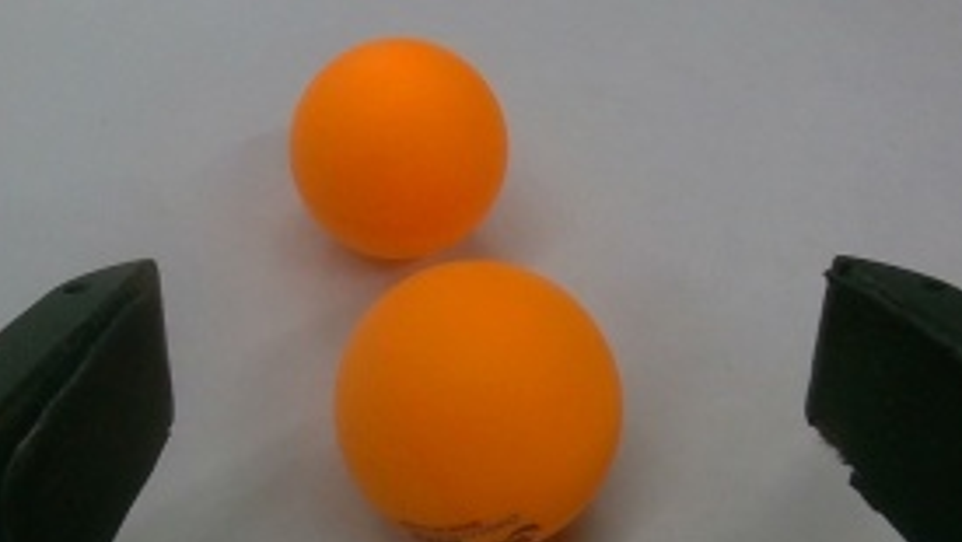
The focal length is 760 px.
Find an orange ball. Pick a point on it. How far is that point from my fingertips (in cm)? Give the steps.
Where the fingertips would meet: pixel (478, 299), depth ≈ 11.4 cm
Orange ball: pixel (400, 124), depth ≈ 12.5 cm
Forward = object depth - fingertip depth = 12.5 - 11.4 = 1.1 cm
Right of the fingertips ≈ -1.2 cm
Down from the fingertips ≈ -2.8 cm
Distance = sqrt(forward^2 + right^2 + down^2) = sqrt(1.1^2 + (-1.2)^2 + (-2.8)^2) = 3.2 cm
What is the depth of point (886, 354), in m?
0.080
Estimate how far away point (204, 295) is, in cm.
14.2
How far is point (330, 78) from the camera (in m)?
0.130
